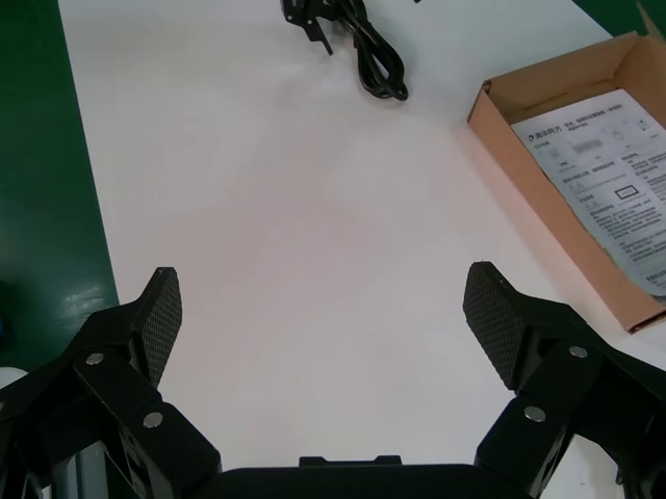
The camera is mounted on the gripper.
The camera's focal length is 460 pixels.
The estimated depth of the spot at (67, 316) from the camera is 1.058 metres.
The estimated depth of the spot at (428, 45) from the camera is 0.508 metres.
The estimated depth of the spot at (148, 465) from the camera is 0.073 metres.
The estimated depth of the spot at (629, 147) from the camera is 0.452 metres.
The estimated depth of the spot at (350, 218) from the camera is 0.391 metres.
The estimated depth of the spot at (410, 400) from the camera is 0.323 metres.
